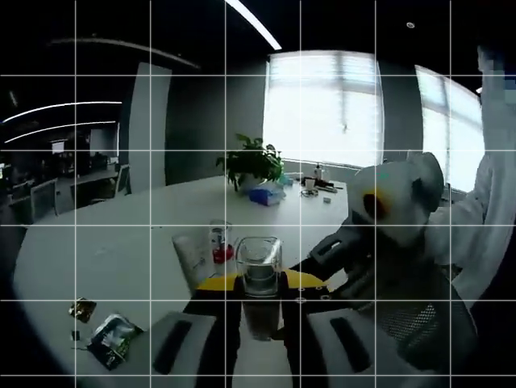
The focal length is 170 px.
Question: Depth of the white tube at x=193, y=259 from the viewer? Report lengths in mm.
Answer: Somewhere near 168 mm.

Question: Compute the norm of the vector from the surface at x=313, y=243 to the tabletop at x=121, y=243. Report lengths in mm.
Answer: 617 mm

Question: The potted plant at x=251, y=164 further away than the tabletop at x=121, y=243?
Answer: Yes

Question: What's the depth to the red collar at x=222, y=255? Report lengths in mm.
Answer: It's about 224 mm away.

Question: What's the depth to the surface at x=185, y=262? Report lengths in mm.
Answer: Around 160 mm.

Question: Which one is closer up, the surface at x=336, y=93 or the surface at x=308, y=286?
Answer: I'd say the surface at x=308, y=286.

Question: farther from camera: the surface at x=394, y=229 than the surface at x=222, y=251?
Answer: No

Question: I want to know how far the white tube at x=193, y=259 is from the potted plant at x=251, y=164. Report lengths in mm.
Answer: Straight line: 841 mm.

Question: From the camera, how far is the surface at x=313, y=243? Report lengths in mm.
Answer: Close to 510 mm.

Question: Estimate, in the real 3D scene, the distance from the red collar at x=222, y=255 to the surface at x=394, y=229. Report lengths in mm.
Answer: 208 mm

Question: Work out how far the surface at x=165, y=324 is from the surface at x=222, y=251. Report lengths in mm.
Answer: Around 182 mm.

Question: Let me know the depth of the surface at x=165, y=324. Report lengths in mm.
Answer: It's about 47 mm away.

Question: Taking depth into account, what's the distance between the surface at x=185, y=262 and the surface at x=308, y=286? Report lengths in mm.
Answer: I'd say 133 mm.

